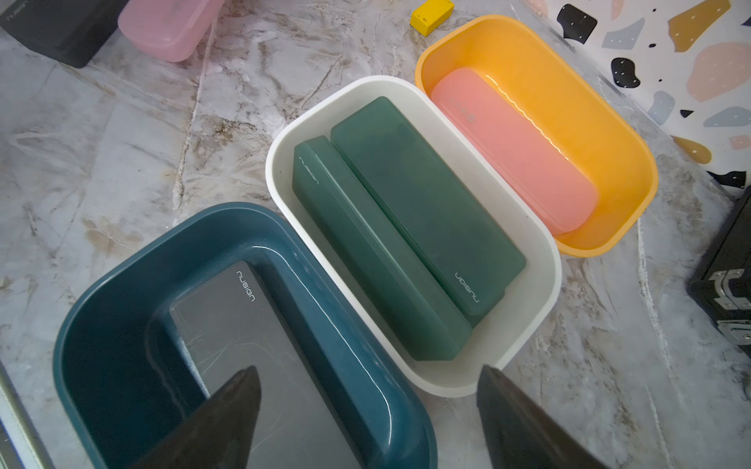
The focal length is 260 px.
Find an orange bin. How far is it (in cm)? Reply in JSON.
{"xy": [494, 46], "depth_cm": 30.9}
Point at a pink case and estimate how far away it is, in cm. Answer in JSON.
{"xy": [165, 26], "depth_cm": 28.6}
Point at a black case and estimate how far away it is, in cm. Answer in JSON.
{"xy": [63, 30], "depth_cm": 26.6}
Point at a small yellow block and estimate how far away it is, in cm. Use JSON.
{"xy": [423, 17], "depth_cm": 34.5}
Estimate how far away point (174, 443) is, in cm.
6.2
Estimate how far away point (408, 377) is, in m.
0.182
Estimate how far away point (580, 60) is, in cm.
38.4
